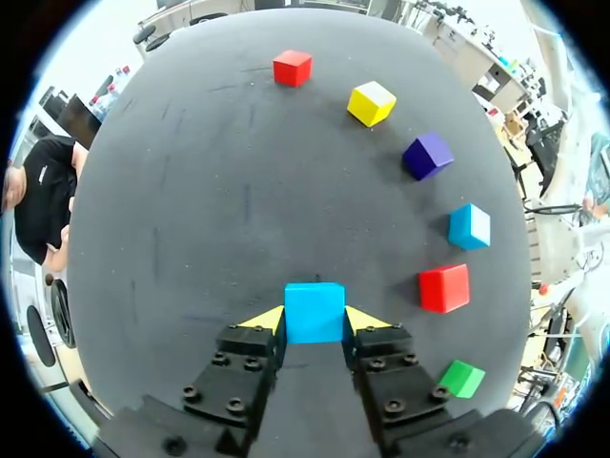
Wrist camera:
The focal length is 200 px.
Measured from the camera, the held blue cube near [315, 312] is 9.7 centimetres away.
Measured from the camera, the purple cube near [427, 156] is 13.6 centimetres away.
Measured from the camera, the spot at [195, 275] is 12.9 centimetres away.
Measured from the camera, the spot at [469, 160] is 17.8 centimetres away.
